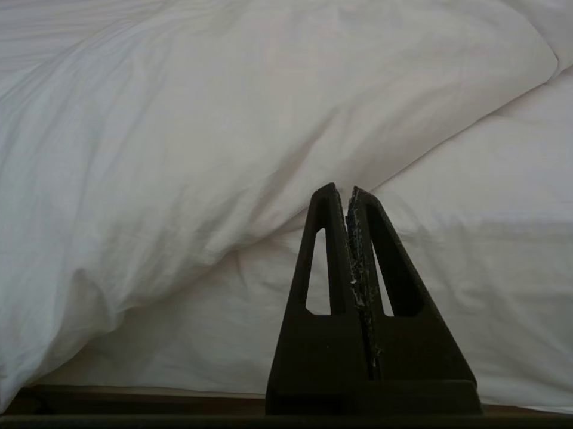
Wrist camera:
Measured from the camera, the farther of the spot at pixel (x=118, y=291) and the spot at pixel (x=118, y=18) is the spot at pixel (x=118, y=18).
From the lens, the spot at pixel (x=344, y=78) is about 310 millimeters away.
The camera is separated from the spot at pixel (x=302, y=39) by 350 millimeters.
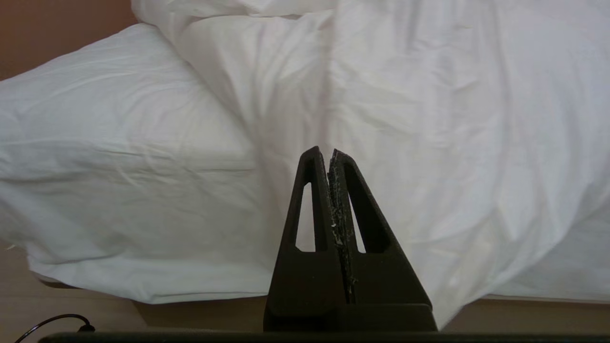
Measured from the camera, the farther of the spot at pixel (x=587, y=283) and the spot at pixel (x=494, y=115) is the spot at pixel (x=587, y=283).
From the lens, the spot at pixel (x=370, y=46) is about 238 millimeters away.
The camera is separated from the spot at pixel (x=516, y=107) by 315 millimeters.
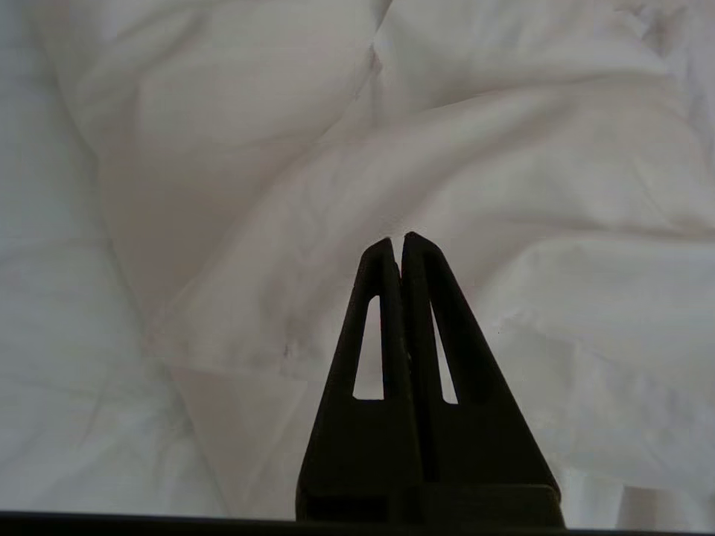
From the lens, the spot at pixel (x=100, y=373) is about 235 millimeters away.
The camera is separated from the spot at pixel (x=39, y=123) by 246 millimeters.
